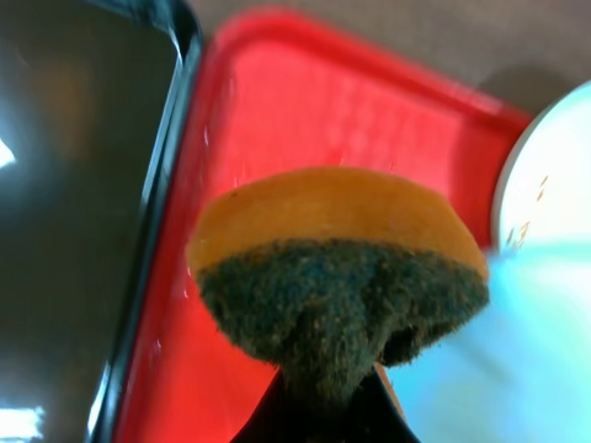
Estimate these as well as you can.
- What's the depth of the point at (44,330) in this frame in inches?
- 8.6 inches.
- Distance of the black tray at (46,185) from the lens in inches?
- 8.3 inches.
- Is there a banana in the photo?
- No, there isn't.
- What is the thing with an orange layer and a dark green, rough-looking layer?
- A sponge
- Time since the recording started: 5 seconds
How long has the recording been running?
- The recording has been running for 5 seconds.
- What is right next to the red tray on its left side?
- A black tray is next to the red tray on its left.
